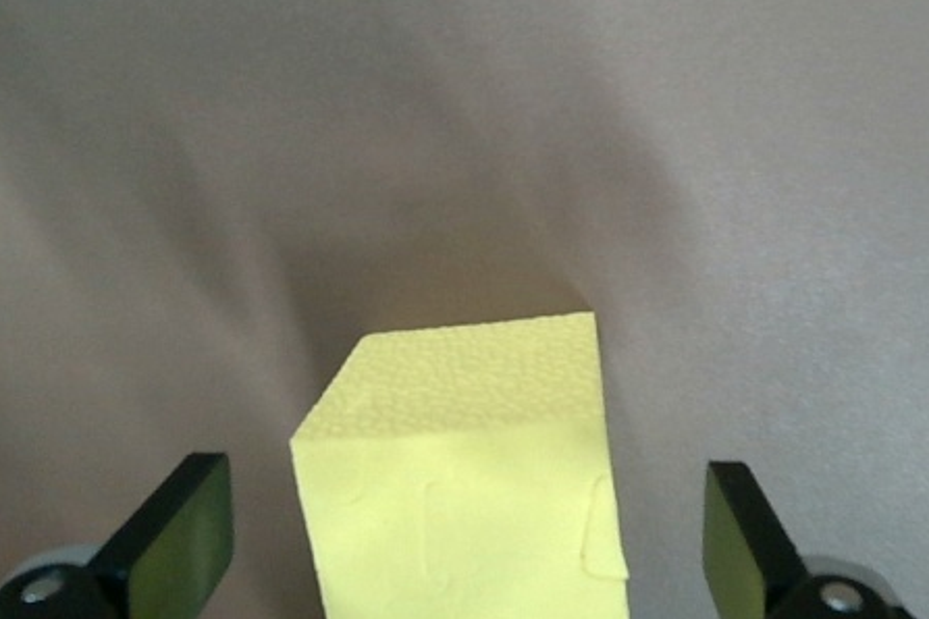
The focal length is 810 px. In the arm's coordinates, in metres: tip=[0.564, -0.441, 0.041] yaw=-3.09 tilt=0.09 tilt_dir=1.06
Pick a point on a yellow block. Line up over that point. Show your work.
Yellow block: pixel (468, 499)
Going straight down, the gripper lands at: (469, 502)
Gap right in the image ≈ 0.001 m
Gap up in the image ≈ 0.008 m
Image right, in the arm's axes = (cos(yaw), sin(yaw)) = (cos(-3.09), sin(-3.09)) = (-0.999, -0.052)
Image up, in the arm's axes = (-sin(yaw), cos(yaw)) = (0.052, -0.999)
Move = gap right · image right + gap up · image up = 0.001 · (-0.999, -0.052) + 0.008 · (0.052, -0.999) = (-0.001, -0.008) m
Goal = tip + move = (0.564, -0.441) + (-0.001, -0.008) = (0.563, -0.449) m
Distance to move = √((-0.001)² + (-0.008)²) = 0.008 m
Lined up before the move (within 0.02 m)? 0.008 < 0.02, so yes
